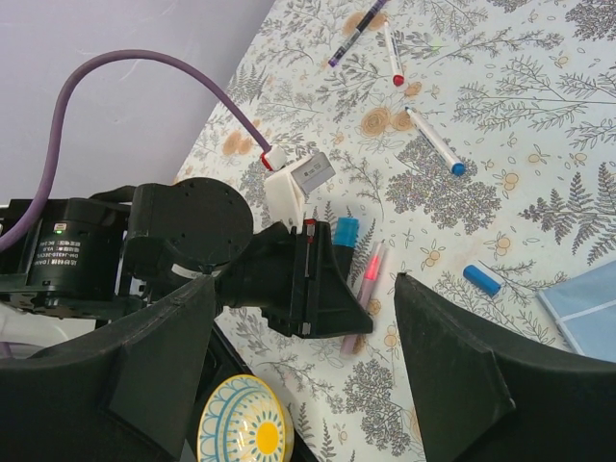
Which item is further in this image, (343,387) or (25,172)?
(25,172)

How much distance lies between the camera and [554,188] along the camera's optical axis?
0.311m

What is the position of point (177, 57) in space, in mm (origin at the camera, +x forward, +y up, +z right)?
(674, 320, -235)

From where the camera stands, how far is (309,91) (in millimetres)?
552

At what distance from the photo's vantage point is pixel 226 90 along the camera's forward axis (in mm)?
708

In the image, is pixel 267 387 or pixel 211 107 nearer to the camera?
pixel 267 387

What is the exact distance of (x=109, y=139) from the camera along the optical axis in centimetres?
66.6

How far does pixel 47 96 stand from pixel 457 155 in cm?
61.4

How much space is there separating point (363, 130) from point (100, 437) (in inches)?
17.29

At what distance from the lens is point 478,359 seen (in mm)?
76

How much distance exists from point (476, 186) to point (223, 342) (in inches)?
14.21

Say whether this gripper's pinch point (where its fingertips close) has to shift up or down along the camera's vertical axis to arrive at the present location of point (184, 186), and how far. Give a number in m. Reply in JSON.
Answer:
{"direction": "up", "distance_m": 0.048}

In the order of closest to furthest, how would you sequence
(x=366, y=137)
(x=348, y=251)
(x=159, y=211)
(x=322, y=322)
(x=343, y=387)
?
(x=159, y=211) → (x=322, y=322) → (x=343, y=387) → (x=348, y=251) → (x=366, y=137)

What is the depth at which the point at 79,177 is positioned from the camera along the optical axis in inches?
26.19

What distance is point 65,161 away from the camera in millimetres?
641

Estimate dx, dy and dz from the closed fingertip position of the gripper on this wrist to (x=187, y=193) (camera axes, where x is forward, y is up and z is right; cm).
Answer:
(7.2, 4.3, -7.0)

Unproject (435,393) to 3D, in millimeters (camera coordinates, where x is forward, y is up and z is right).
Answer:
(102, -43, 35)

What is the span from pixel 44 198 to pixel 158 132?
0.505 metres

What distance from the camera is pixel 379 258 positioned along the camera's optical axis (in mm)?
389

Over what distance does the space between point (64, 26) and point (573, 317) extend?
28.88 inches

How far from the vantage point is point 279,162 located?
0.337 metres

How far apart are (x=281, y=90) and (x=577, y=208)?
444 mm

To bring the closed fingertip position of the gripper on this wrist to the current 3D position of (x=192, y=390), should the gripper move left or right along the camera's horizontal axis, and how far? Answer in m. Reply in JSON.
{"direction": "left", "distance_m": 0.036}

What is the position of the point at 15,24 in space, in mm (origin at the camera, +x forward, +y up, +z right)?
(533, 299, -416)

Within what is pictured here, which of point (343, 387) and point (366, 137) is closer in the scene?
point (343, 387)

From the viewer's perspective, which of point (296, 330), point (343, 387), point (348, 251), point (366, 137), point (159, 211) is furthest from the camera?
point (366, 137)

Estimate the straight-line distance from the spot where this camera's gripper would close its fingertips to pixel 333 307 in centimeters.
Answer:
19.7
